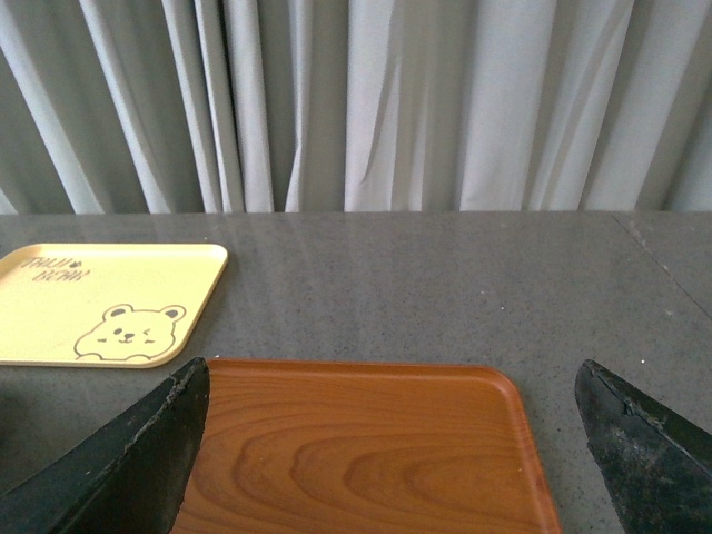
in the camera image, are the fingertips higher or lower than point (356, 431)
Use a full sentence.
In the camera image, the fingertips appear higher than point (356, 431).

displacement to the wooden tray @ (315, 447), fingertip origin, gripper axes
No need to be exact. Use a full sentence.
In the end effector's own frame, reaching the wooden tray @ (315, 447) takes a move of 2 in to the left, 9 in down and 6 in forward.

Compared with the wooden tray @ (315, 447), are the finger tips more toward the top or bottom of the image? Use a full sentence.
The finger tips are closer to the top edge than the wooden tray @ (315, 447).

